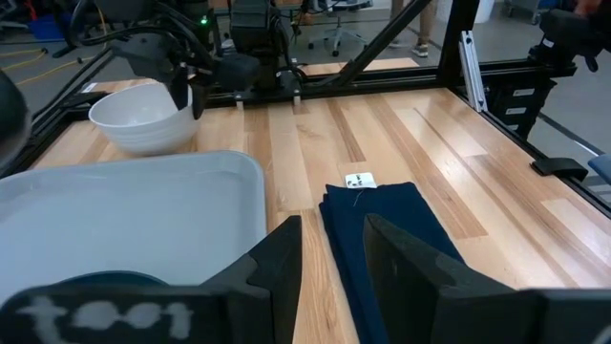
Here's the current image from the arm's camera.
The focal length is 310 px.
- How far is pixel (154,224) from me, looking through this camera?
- approximately 35.3 centimetres
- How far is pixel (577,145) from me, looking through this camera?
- approximately 196.0 centimetres
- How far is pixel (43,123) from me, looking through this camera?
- approximately 52.1 centimetres
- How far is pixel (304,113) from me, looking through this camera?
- approximately 55.6 centimetres
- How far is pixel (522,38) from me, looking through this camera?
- approximately 315.4 centimetres
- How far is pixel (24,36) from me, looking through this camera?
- approximately 427.8 centimetres
